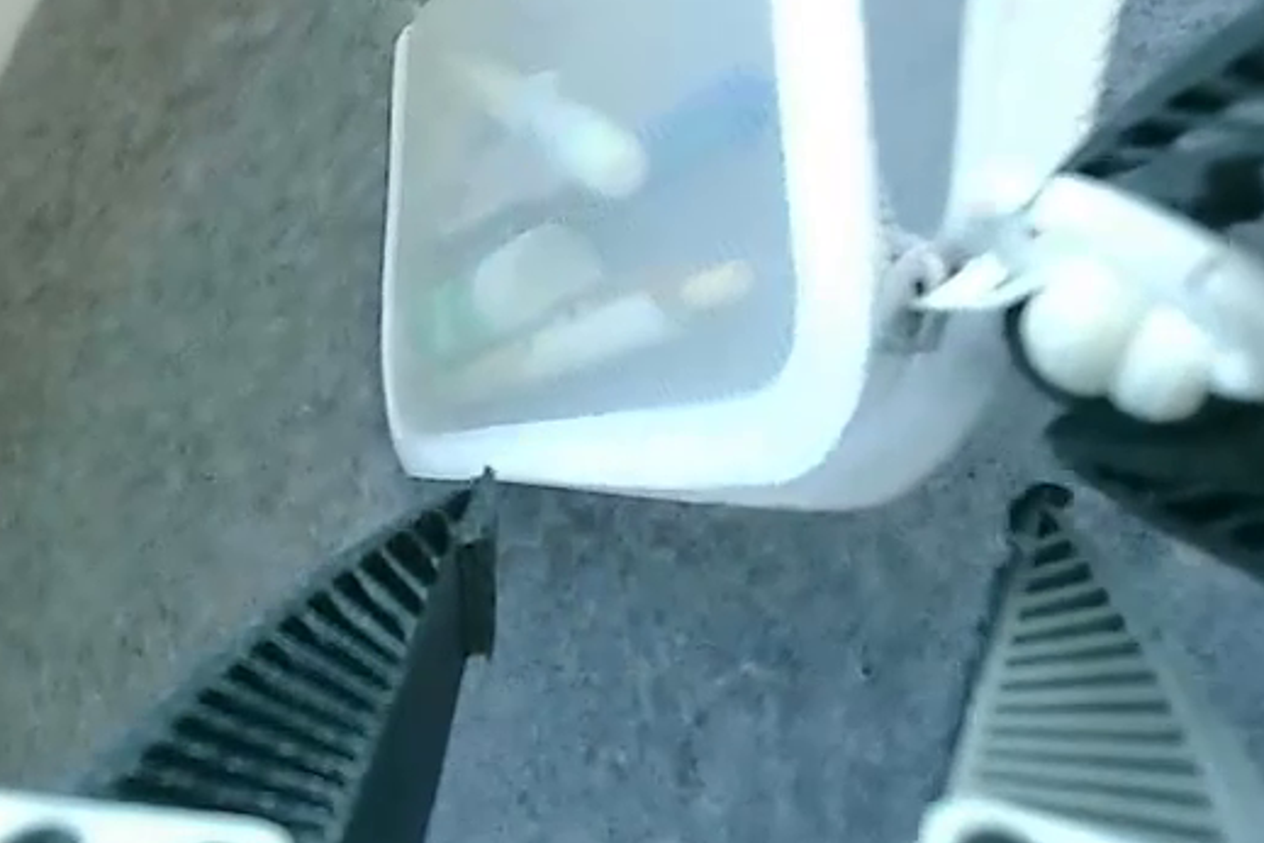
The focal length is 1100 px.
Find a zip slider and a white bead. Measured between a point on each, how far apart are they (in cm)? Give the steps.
Zip slider: at (1148, 315), depth ≈ 9.6 cm
White bead: at (1082, 315), depth ≈ 9.8 cm
Offset in the image plane ≈ 0.5 cm
Depth offset = 9.8 - 9.6 = 0.2 cm
Distance = √(offset in the image plane² + depth offset²) = √(0.5² + 0.2²) = 0.5 cm
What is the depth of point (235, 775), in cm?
8.4
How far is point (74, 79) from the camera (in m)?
0.409
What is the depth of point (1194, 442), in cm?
9.8
